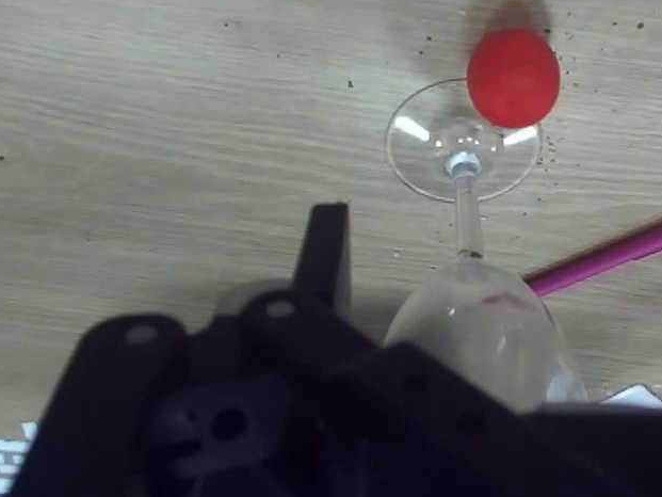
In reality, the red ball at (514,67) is 4cm wide.
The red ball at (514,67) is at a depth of 33cm.
